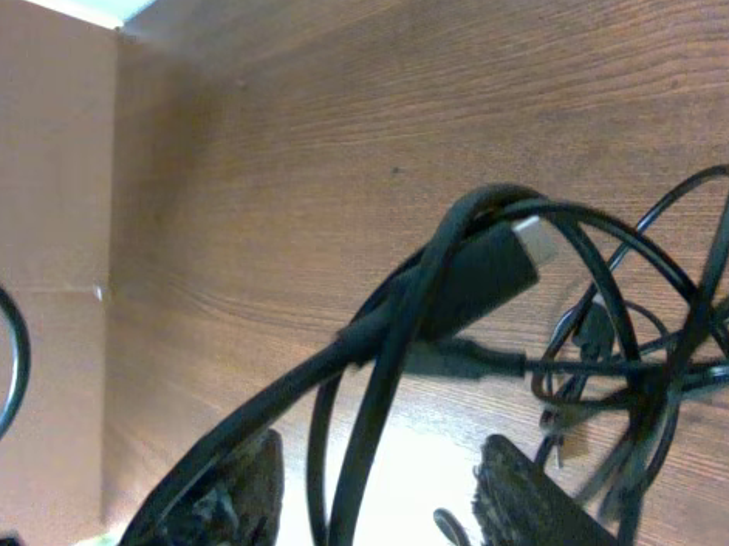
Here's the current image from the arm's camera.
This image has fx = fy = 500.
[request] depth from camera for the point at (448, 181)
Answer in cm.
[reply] approximately 35.2 cm
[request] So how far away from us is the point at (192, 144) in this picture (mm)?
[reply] approximately 627 mm
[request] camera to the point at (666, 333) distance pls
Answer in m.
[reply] approximately 0.250 m
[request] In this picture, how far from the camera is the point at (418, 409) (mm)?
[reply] approximately 366 mm
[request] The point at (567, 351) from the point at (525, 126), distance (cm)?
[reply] approximately 14.1 cm
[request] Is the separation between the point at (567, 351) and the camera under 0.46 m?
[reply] yes
